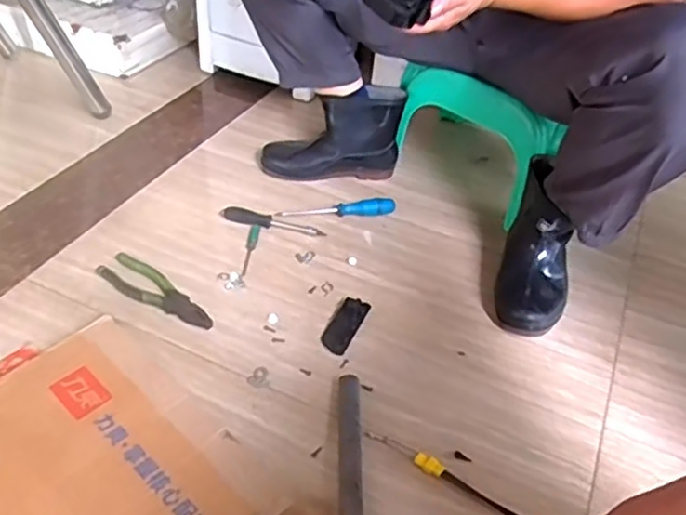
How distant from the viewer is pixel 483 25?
909 millimetres

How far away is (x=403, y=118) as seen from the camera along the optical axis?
1.09m

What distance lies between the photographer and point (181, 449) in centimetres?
70.9

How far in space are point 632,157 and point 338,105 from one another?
51.1 centimetres

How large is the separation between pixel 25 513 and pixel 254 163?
68.2 cm

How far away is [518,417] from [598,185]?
294 millimetres

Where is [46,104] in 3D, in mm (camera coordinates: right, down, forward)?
(-592, -306, 1298)

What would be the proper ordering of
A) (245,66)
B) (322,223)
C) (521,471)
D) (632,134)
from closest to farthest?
(632,134)
(521,471)
(322,223)
(245,66)

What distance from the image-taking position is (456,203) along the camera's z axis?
1.10 m

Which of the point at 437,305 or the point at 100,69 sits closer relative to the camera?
the point at 437,305

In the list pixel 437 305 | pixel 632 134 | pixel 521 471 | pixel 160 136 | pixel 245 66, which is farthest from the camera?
pixel 245 66

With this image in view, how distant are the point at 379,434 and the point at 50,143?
83.3cm

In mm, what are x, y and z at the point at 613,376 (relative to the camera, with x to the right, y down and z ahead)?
(357, 156, 857)

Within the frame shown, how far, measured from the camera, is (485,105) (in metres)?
1.01

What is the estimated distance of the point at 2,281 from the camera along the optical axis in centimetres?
90.4

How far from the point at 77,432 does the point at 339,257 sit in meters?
0.44

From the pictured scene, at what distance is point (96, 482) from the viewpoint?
2.195 feet

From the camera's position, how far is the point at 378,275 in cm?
96.7

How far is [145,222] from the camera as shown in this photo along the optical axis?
1.02m

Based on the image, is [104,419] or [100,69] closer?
[104,419]

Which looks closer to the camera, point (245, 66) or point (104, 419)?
point (104, 419)

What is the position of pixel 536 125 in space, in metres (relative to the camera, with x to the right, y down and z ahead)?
(0.291, -0.198, 0.976)

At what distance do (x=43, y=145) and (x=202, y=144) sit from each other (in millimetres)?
292
